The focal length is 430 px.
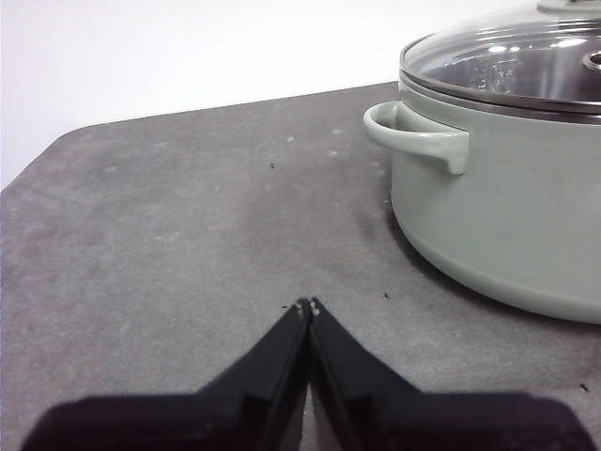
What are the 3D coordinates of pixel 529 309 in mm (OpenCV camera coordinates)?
(134, 51, 259)

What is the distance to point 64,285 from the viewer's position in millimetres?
358

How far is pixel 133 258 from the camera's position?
1.247ft

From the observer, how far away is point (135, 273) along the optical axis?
360 millimetres

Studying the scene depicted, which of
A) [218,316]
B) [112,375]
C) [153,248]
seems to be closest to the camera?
[112,375]

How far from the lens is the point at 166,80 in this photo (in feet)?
2.341

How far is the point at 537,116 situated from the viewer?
0.201 m

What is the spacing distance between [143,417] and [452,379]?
8.78 inches

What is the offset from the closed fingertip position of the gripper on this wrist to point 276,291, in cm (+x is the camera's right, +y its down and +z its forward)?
(-2.3, 2.3, 18.9)

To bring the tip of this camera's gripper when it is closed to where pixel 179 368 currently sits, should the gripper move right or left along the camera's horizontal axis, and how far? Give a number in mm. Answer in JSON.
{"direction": "left", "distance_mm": 81}

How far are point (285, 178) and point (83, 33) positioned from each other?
1.439ft

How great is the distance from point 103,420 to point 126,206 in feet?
1.480

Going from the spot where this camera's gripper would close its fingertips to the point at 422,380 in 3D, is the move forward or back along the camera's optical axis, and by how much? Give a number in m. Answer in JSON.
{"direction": "forward", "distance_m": 0.111}

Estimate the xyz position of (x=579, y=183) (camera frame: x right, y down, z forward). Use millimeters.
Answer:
(128, -20, 202)

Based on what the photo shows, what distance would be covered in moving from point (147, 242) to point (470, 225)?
0.287 m

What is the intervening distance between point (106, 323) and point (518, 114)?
0.298 meters

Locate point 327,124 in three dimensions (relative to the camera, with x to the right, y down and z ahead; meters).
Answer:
(0.029, -0.147, 0.616)

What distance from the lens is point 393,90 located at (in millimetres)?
711

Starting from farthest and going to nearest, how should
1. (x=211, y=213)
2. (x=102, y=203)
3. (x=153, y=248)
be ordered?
(x=102, y=203) > (x=211, y=213) > (x=153, y=248)

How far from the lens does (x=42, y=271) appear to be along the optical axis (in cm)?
37.8

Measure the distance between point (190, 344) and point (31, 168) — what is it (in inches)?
18.29

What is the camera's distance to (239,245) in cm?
37.8

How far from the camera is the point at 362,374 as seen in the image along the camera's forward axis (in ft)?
0.279

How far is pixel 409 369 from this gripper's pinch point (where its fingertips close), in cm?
14.4

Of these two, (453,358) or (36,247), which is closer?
(453,358)

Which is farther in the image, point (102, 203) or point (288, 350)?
point (102, 203)

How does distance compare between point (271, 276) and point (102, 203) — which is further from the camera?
point (102, 203)
